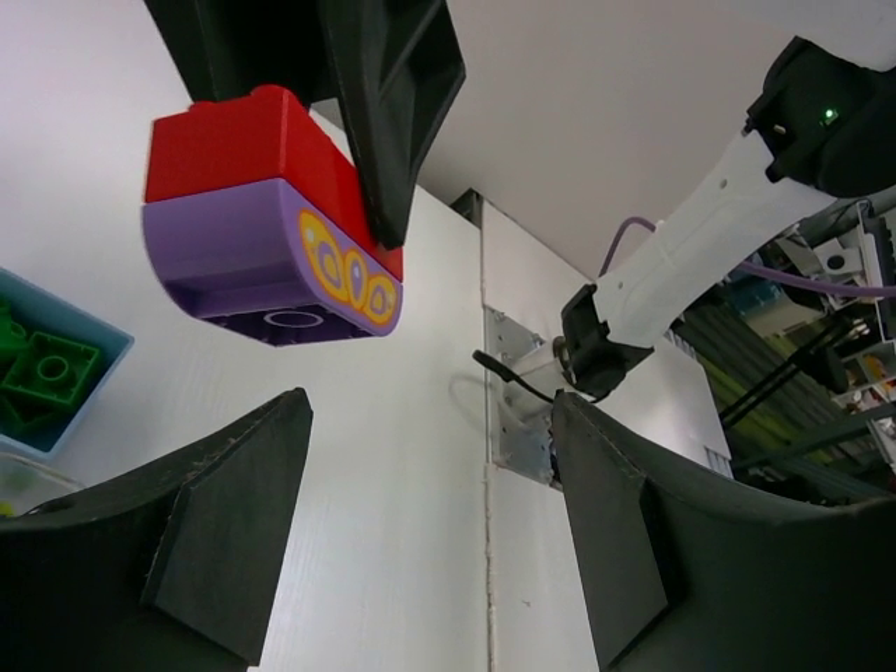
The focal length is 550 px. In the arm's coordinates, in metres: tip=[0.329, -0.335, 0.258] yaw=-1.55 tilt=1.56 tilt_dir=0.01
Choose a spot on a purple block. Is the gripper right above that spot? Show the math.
Purple block: at (254, 262)
Where the gripper would land: (157, 596)
Offset right in the image ~ -0.059 m, after correcting for the viewing angle (in raw pixels, the point is right of the landing spot)
Offset up in the image ~ -0.004 m
Image right, in the arm's axes = (cos(yaw), sin(yaw)) = (cos(-1.55), sin(-1.55)) = (0.021, -1.000)
Image up, in the arm's axes = (-sin(yaw), cos(yaw)) = (1.000, 0.021)
Move = offset right * image right + offset up * image up = -0.059 * (0.021, -1.000) + (-0.004) * (1.000, 0.021) = (-0.005, 0.059) m
Goal = tip + move = (0.329, -0.335) + (-0.005, 0.059) = (0.324, -0.276) m
Distance to move = sqrt((-0.005)**2 + 0.059**2) = 0.059 m
Lined up (within 0.02 m)? 0.059 >= 0.02, so no
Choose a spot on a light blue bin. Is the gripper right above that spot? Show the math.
Light blue bin: at (42, 311)
Where the gripper would land: (157, 596)
Offset right in the image ~ -0.109 m
Offset up in the image ~ 0.105 m
Image right, in the arm's axes = (cos(yaw), sin(yaw)) = (cos(-1.55), sin(-1.55)) = (0.021, -1.000)
Image up, in the arm's axes = (-sin(yaw), cos(yaw)) = (1.000, 0.021)
Move = offset right * image right + offset up * image up = -0.109 * (0.021, -1.000) + 0.105 * (1.000, 0.021) = (0.103, 0.111) m
Goal = tip + move = (0.329, -0.335) + (0.103, 0.111) = (0.432, -0.224) m
Distance to move = sqrt(0.103**2 + 0.111**2) = 0.151 m
Lined up (within 0.02 m)? 0.151 >= 0.02, so no
